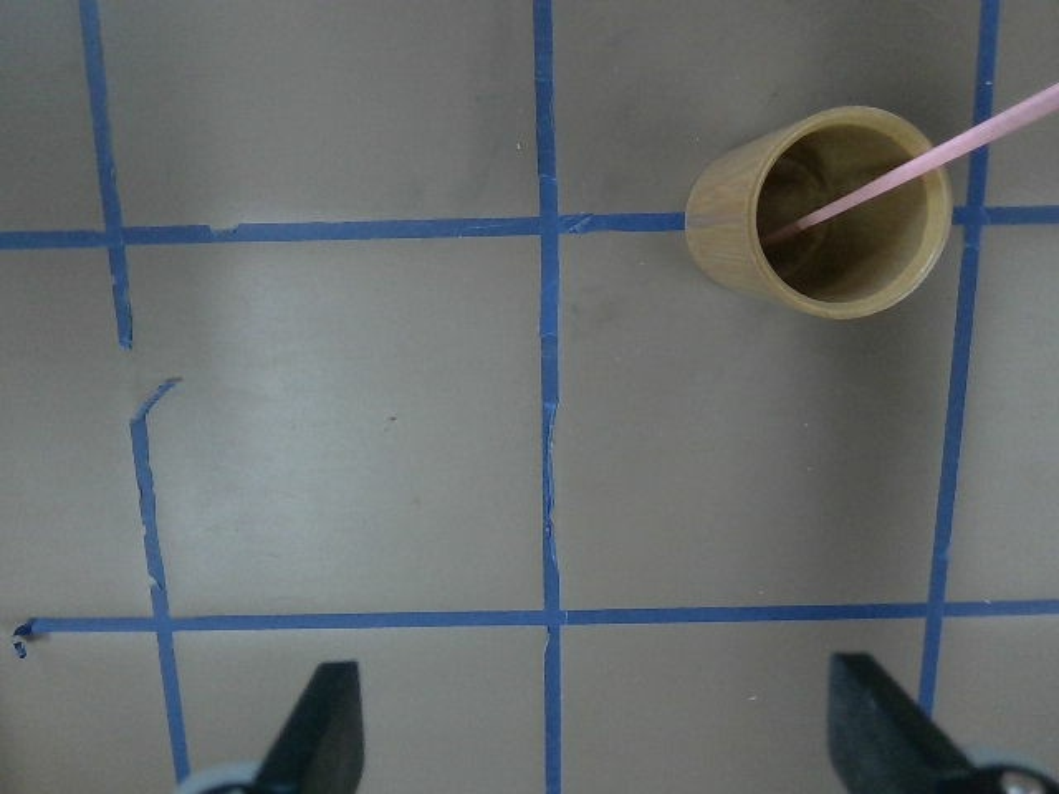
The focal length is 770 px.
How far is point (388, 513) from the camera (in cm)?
46.9
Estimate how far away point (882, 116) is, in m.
0.301
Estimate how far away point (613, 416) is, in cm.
45.5
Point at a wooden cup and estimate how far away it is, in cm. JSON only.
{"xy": [851, 265], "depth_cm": 38.0}
